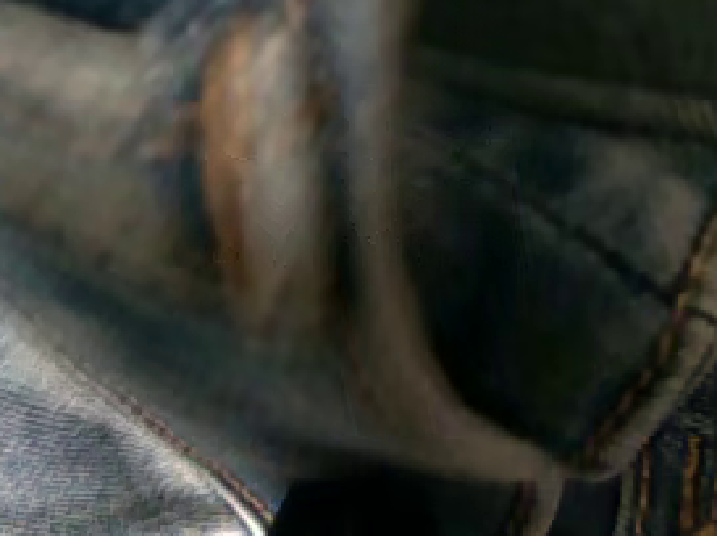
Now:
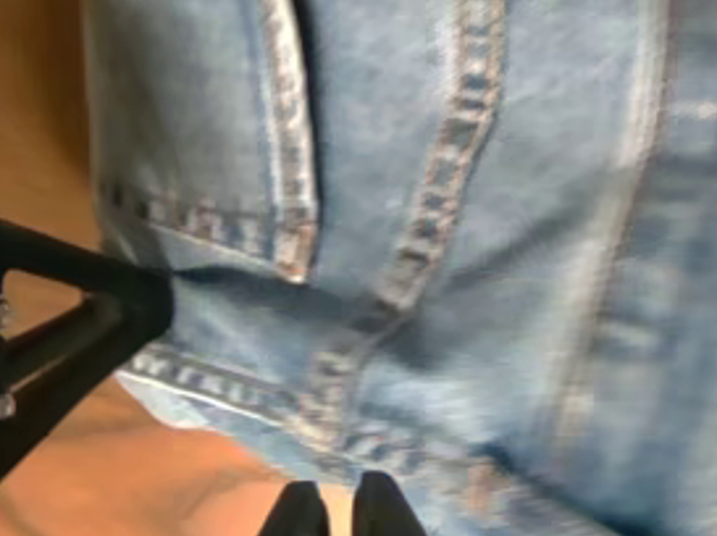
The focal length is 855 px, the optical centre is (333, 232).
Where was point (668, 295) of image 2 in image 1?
out of view
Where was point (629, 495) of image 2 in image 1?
out of view
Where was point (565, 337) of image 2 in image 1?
out of view
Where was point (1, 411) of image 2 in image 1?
out of view
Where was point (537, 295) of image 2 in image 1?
out of view
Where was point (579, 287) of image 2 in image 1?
out of view
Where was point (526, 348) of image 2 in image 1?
out of view
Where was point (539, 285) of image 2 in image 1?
out of view
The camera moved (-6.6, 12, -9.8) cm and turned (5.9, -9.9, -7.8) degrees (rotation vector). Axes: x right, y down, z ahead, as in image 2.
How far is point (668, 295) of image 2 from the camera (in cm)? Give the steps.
Same point in image 1: out of view, so can't triangulate
Depth by eye ≈ 20.4 cm
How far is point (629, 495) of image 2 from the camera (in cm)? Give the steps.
Same point in image 1: out of view, so can't triangulate
Depth by eye ≈ 21.3 cm
